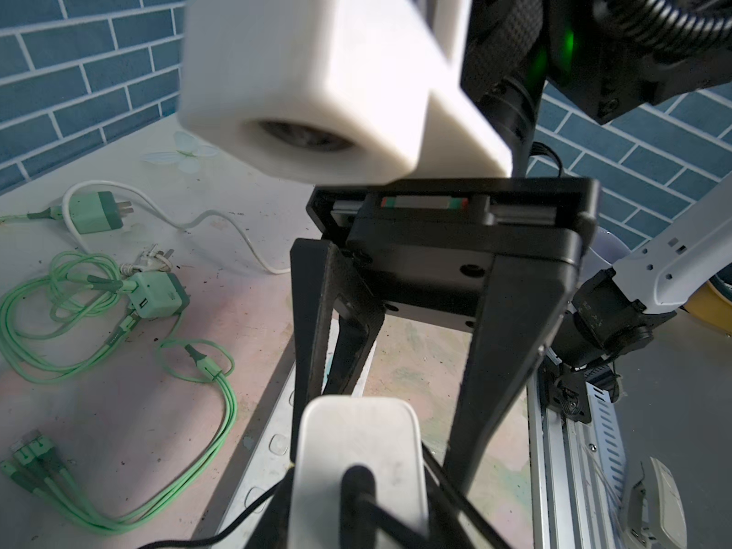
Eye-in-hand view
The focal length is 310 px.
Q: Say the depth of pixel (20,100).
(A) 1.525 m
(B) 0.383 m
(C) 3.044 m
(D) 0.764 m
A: (B) 0.383 m
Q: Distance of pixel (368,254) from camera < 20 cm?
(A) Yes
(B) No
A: (A) Yes
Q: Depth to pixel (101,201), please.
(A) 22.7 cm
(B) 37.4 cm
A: (B) 37.4 cm
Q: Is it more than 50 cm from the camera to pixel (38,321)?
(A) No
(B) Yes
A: (A) No
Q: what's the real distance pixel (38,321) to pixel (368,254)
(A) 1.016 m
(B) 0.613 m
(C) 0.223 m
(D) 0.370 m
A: (D) 0.370 m
